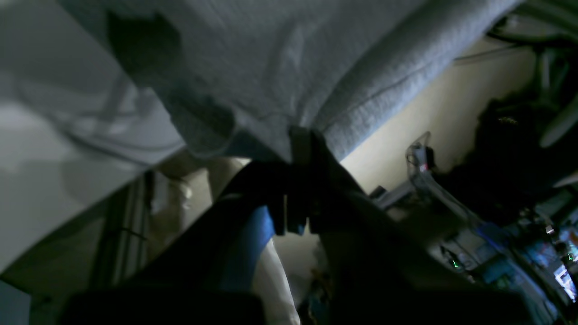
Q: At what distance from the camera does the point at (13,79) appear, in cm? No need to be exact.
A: 17 cm
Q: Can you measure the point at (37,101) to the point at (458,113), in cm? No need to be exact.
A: 163 cm
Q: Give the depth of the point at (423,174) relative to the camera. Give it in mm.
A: 1554 mm
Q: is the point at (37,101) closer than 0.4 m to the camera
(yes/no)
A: yes
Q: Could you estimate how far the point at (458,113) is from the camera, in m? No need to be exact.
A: 1.35 m
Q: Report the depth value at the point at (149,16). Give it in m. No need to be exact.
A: 0.15 m
